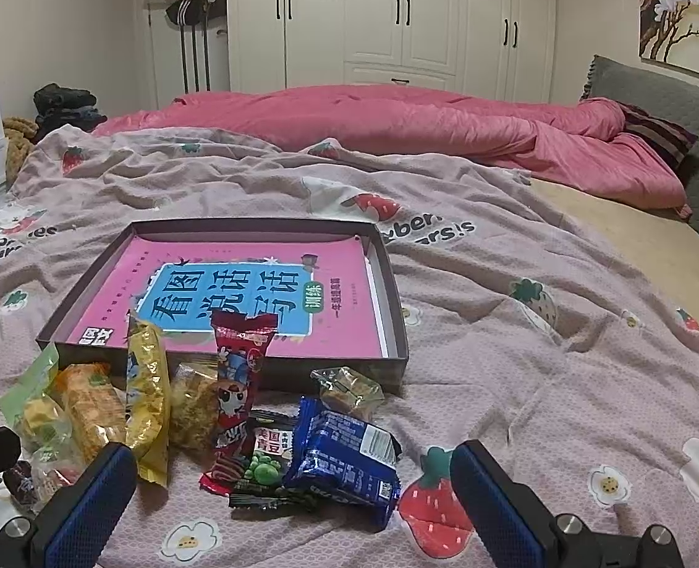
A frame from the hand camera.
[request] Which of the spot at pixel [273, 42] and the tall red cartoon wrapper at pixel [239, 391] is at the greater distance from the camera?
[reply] the spot at pixel [273, 42]
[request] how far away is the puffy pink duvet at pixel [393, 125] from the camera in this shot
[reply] 820 mm
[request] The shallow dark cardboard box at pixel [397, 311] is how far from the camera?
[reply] 320 mm
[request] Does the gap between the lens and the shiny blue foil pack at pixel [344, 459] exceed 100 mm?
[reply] yes
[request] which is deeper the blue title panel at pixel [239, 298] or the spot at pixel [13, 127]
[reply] the spot at pixel [13, 127]
